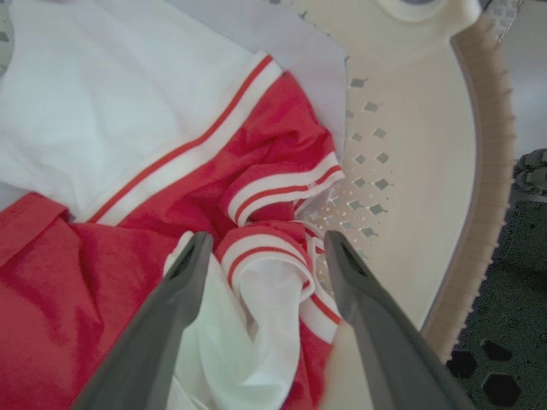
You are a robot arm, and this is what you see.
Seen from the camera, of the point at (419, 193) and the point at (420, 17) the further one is the point at (419, 193).
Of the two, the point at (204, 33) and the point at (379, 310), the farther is the point at (204, 33).
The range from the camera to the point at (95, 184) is 143 millimeters.
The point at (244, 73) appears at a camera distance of 141 millimeters.
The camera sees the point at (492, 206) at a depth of 98 millimeters.
